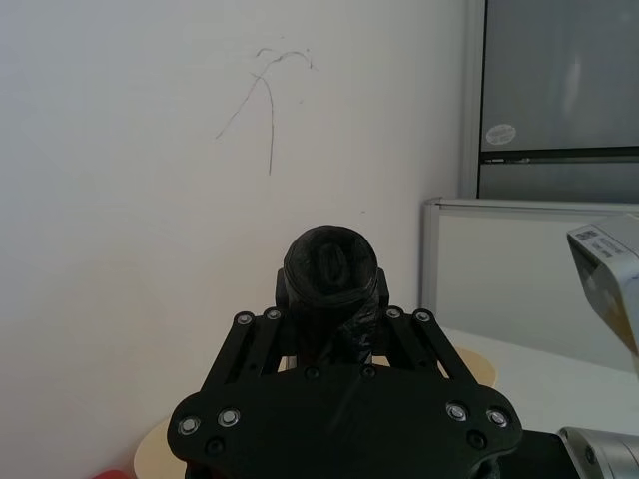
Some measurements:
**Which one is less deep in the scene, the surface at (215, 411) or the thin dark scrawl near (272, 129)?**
surface at (215, 411)

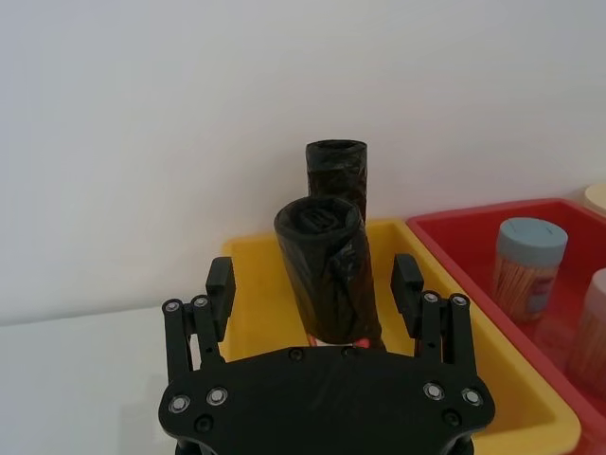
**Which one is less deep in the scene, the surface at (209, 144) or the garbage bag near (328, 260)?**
garbage bag near (328, 260)

